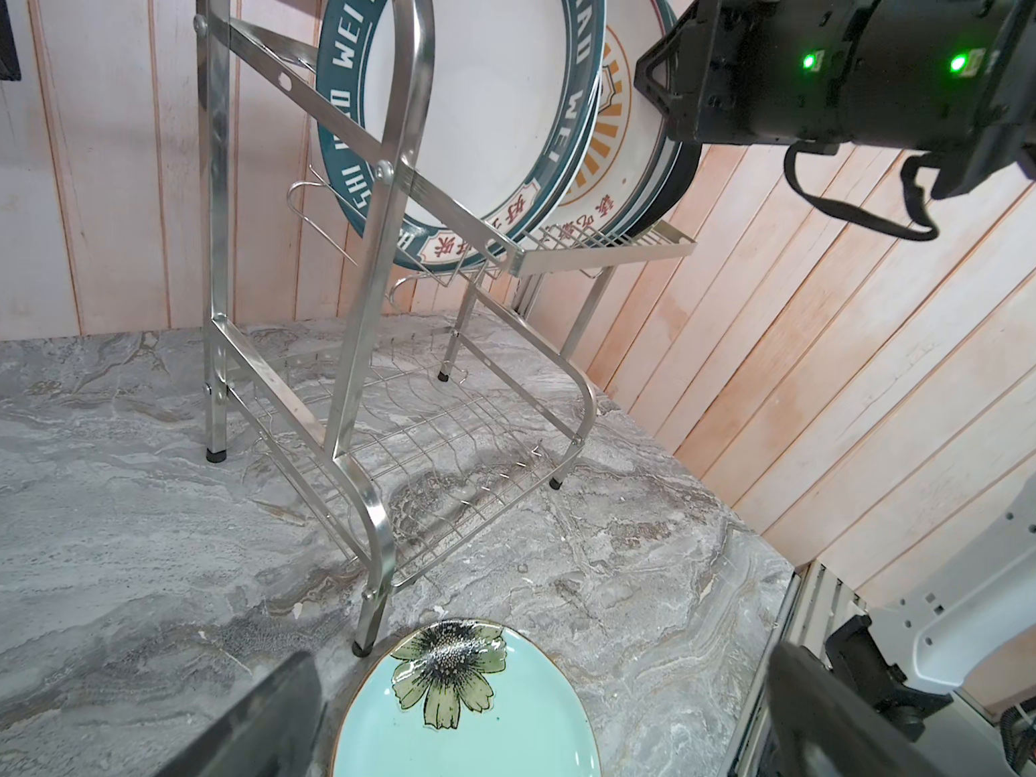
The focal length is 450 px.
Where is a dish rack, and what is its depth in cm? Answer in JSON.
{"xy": [401, 450], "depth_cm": 52.9}
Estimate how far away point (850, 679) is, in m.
0.432
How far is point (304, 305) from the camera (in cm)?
64.2
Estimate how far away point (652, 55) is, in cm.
26.4
